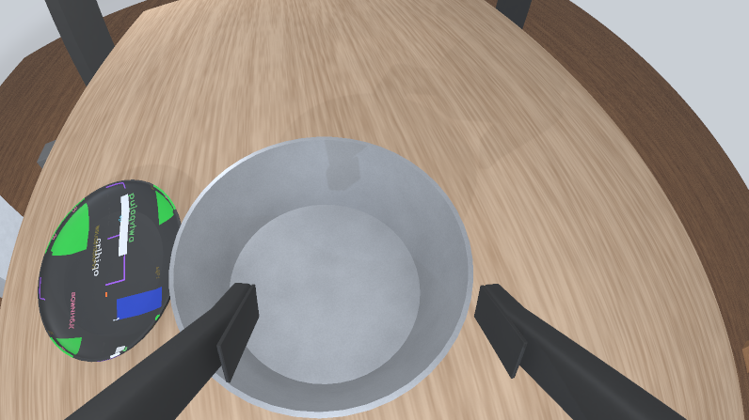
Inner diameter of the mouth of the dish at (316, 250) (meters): 0.134 m
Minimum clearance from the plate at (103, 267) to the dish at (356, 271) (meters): 0.028 m
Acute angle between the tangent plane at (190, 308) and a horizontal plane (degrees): 76 deg
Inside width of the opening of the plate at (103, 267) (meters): 0.138 m
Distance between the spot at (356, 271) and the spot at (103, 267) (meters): 0.183 m
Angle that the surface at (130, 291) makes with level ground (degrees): 0 deg
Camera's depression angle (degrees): 57 deg
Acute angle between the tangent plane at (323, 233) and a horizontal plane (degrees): 0 deg
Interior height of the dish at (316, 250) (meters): 0.046 m
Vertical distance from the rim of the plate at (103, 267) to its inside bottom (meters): 0.012 m
